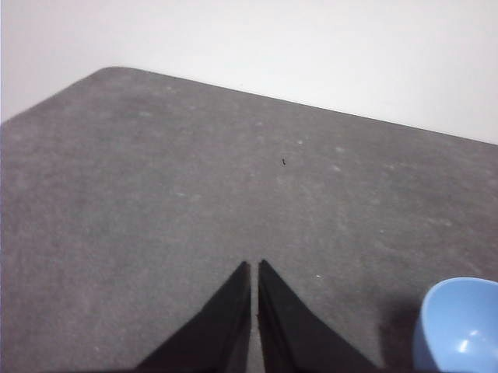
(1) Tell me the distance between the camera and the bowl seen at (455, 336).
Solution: 263 mm.
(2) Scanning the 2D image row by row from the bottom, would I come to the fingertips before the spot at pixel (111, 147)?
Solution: Yes.
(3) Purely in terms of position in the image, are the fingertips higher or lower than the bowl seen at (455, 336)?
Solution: Higher.
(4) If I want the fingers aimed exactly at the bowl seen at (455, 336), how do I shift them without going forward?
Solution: 148 mm to the right, 125 mm down.
